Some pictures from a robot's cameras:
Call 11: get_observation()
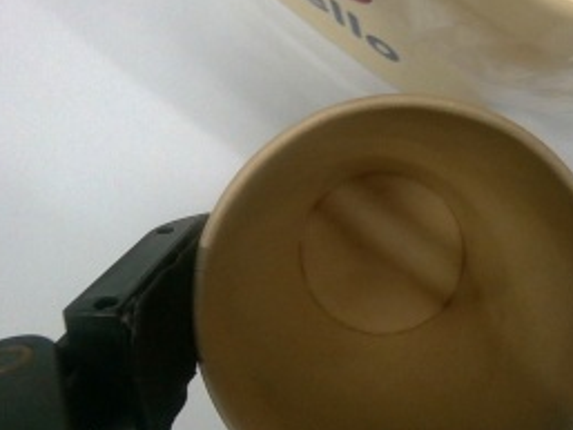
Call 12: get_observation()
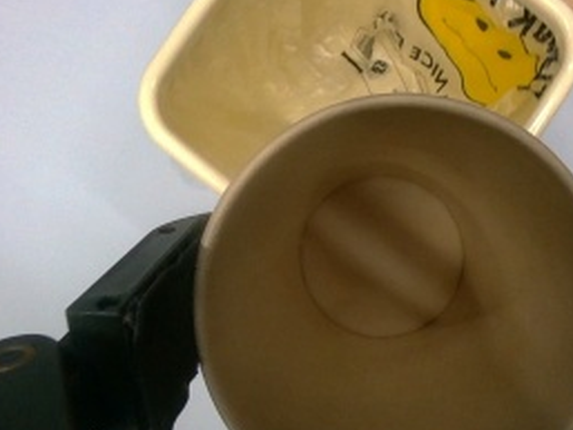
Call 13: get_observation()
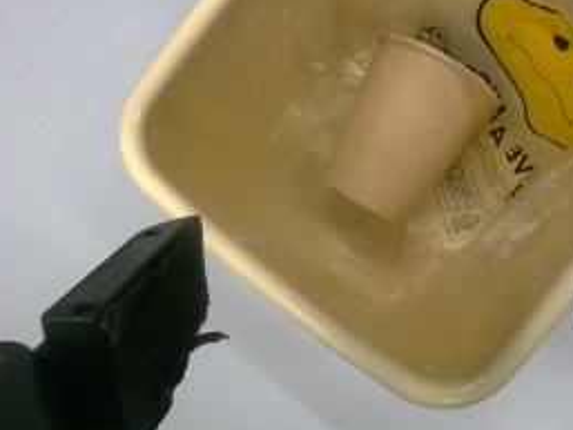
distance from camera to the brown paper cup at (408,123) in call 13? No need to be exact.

23 cm

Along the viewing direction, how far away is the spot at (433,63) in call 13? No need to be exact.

22 cm

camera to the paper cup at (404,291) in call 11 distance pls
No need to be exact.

16 cm

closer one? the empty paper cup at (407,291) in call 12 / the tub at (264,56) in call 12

the empty paper cup

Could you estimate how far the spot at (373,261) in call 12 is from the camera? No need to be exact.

15 cm

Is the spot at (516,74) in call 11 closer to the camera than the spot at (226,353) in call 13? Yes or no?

yes

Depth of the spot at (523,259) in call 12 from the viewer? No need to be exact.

10 cm

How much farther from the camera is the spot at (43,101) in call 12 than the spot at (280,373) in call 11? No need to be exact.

28 cm

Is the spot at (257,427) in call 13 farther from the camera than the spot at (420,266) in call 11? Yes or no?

yes

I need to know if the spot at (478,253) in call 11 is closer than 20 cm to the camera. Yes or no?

yes

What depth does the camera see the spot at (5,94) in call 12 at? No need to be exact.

38 cm

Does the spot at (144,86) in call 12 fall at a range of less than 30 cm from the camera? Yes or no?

yes

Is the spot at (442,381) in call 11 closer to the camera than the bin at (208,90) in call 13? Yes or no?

yes

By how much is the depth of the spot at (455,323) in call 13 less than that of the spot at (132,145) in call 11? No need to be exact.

6 cm

